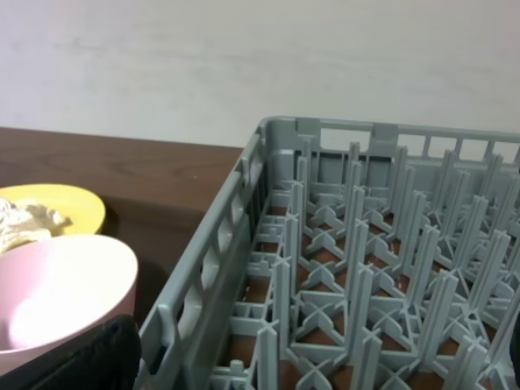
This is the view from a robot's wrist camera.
(1) How far do the fingertips need to slide left or right to match up with the pink bowl located at (x=43, y=296) (cm)?
Solution: Left: 22.1 cm.
(2) How much farther forward along the gripper's pointing direction is the pink bowl located at (x=43, y=296) than the fingertips (cm)?
Solution: 17.0 cm.
